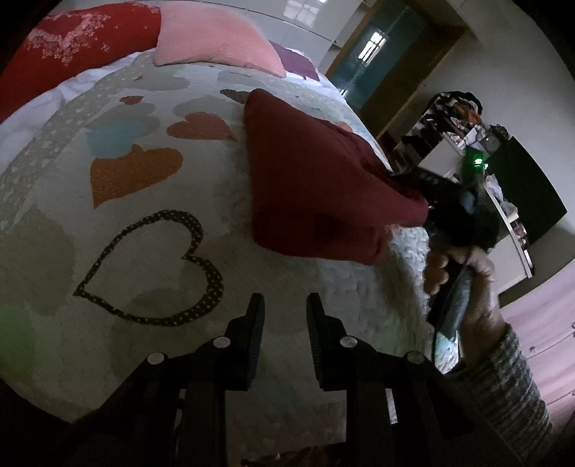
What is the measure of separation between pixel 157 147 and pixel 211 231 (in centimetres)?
13.8

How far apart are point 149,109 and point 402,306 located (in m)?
0.467

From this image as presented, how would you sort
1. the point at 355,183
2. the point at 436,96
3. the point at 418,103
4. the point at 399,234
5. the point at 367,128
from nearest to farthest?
the point at 355,183 → the point at 399,234 → the point at 436,96 → the point at 418,103 → the point at 367,128

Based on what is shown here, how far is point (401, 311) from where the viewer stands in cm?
24.6

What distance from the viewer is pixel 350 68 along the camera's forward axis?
7.698ft

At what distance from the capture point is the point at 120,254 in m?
0.144

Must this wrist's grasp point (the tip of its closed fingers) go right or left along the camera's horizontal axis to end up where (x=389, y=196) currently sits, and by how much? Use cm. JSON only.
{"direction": "right", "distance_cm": 9.3}

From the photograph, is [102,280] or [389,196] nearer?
[102,280]

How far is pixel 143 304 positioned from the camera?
0.137m

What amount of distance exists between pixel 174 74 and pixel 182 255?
0.445 meters

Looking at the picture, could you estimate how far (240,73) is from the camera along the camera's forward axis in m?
0.450

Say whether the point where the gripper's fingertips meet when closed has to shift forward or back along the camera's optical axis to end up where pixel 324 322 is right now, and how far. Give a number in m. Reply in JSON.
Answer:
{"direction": "back", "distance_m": 0.032}

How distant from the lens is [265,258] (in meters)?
0.205

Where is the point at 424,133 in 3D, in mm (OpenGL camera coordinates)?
(1370, 1085, -1690)

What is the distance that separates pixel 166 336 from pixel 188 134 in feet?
0.800

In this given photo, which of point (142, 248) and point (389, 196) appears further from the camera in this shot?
point (389, 196)

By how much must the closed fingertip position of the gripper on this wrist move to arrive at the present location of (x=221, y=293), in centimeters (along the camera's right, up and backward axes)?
(-5.2, -0.6, -4.0)

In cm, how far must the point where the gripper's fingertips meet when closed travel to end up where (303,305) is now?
7.1

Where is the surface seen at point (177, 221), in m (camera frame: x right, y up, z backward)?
(-0.098, 0.019, -0.183)

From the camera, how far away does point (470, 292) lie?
17.2cm

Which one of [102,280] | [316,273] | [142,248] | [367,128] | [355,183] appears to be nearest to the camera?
[102,280]

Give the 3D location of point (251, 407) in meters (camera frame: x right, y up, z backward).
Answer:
(-0.026, -0.127, -0.134)

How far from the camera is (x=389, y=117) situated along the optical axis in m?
2.142

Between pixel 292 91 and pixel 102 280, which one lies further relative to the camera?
pixel 292 91

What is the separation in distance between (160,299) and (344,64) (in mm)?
3447

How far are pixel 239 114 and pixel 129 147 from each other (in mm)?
198

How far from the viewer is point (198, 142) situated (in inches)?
9.74
